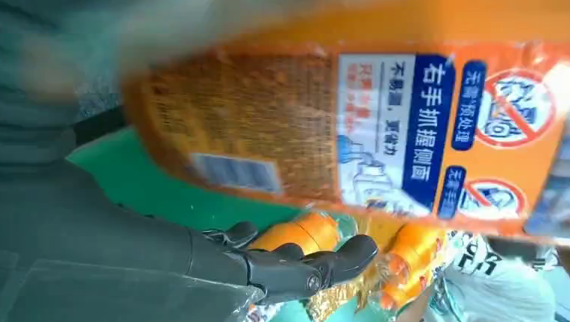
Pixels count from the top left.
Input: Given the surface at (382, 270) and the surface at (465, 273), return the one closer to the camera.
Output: the surface at (382, 270)
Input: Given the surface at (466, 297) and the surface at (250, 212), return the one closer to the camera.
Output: the surface at (250, 212)
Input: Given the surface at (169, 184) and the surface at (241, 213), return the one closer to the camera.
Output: the surface at (169, 184)
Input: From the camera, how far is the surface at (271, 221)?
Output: about 0.349m
